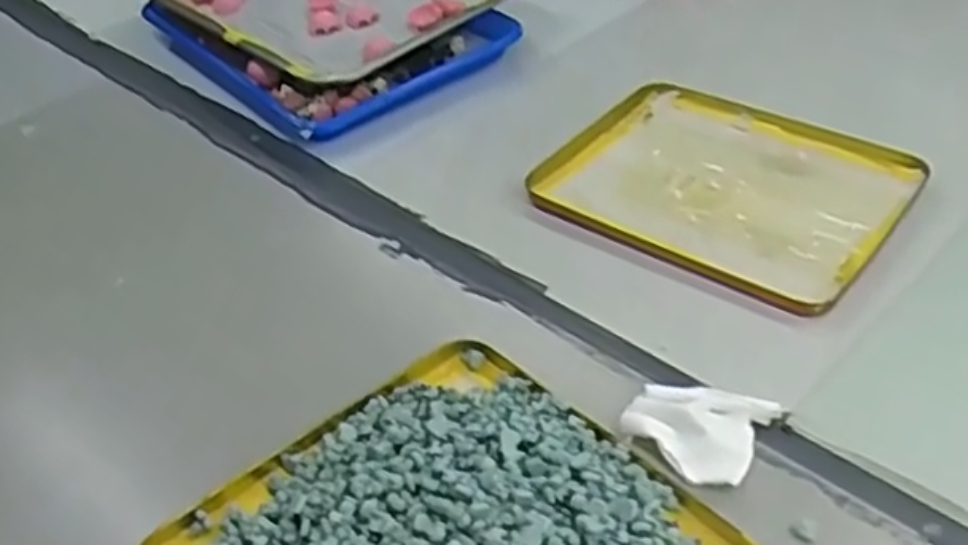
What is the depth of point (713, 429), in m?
0.563
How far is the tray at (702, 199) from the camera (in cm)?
75.7
